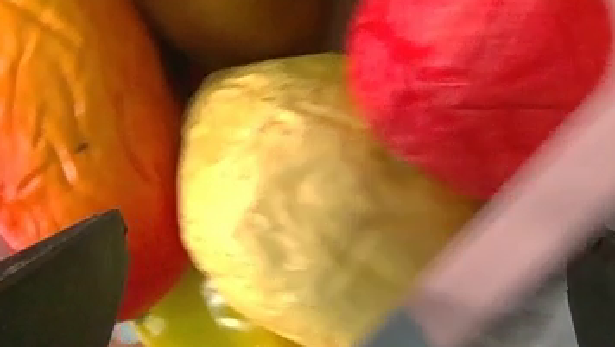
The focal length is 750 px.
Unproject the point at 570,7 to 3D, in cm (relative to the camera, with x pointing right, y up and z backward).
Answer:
(4.5, 2.8, -12.4)

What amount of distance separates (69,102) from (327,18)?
74mm

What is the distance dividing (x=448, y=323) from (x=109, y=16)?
0.12 meters

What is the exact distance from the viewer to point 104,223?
143mm

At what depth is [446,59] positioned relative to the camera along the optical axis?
0.13m

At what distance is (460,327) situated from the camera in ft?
0.39

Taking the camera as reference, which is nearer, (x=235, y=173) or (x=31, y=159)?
(x=235, y=173)

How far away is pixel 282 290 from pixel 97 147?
0.199 feet

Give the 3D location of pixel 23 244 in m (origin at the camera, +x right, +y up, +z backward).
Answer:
(-0.072, -0.018, -0.198)

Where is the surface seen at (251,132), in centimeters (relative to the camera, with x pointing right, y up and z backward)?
(-1.2, 0.9, -17.0)

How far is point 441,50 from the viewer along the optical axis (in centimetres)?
13.5

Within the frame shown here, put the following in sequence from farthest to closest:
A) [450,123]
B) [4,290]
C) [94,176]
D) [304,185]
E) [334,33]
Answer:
1. [334,33]
2. [94,176]
3. [304,185]
4. [450,123]
5. [4,290]

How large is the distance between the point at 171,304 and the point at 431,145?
0.323 feet

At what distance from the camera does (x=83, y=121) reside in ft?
0.62

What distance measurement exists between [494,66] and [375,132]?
3.3 cm

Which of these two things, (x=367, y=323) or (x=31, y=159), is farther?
(x=31, y=159)

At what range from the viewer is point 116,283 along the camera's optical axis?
149mm

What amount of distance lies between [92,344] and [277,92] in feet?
0.22

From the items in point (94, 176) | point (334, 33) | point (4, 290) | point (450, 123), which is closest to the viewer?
point (4, 290)

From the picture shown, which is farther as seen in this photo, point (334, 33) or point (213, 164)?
point (334, 33)

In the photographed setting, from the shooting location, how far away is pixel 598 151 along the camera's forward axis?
0.324 feet

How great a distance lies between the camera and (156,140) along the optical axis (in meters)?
0.20

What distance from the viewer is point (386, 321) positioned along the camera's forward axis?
126 millimetres
